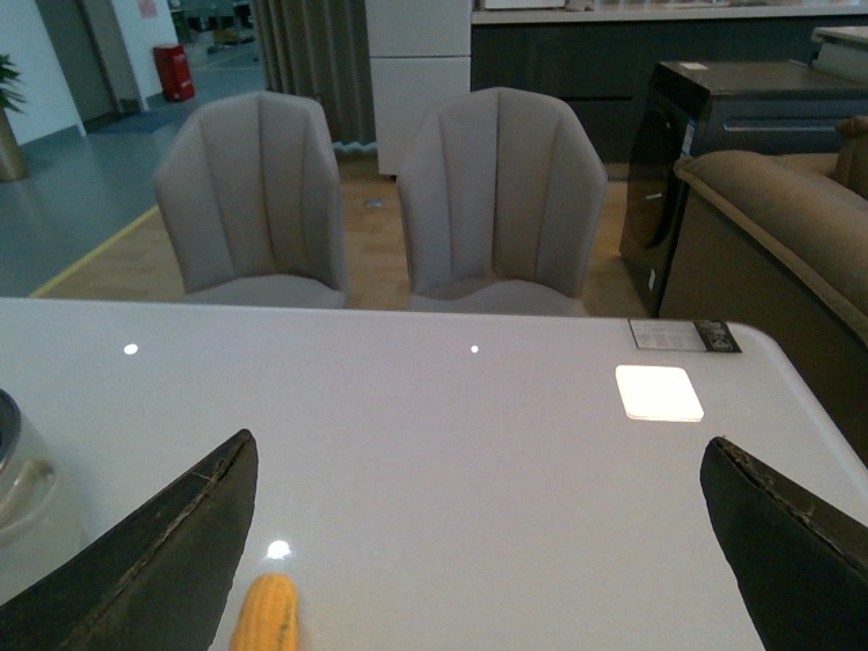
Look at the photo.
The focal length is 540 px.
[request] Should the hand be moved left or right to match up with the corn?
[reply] left
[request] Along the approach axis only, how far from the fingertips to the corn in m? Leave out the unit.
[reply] 0.141
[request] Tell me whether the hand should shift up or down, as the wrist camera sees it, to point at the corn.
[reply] down
